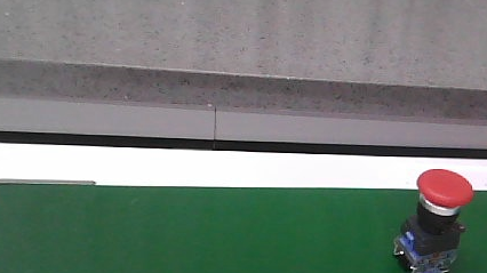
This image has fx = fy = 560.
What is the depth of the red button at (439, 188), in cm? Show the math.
Actual size ≈ 3.5 cm
Endpoints: (418, 188), (471, 188)
Size in pixels = 471 - 418 = 53 px
Depth = focal length · actual size / size in pixels = 560 · 3.5 / 53 = 37.0 cm
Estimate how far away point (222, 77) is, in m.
0.571
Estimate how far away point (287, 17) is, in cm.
71.3
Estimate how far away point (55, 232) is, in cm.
40.3
